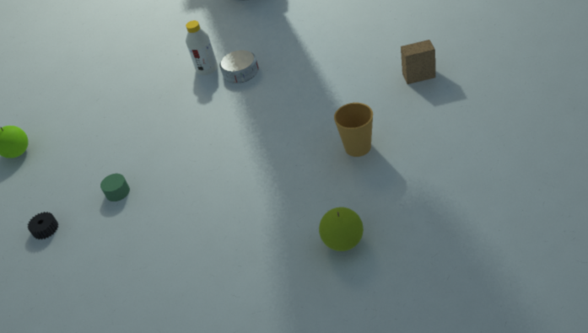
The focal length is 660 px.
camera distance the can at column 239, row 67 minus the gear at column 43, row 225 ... 0.23 meters.
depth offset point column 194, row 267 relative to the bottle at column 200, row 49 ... -0.34 meters.
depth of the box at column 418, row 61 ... 1.38 meters.
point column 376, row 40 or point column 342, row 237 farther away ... Point column 376, row 40.
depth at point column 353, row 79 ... 1.46 meters.
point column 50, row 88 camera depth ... 1.64 meters.
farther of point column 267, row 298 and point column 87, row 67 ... Point column 87, row 67.
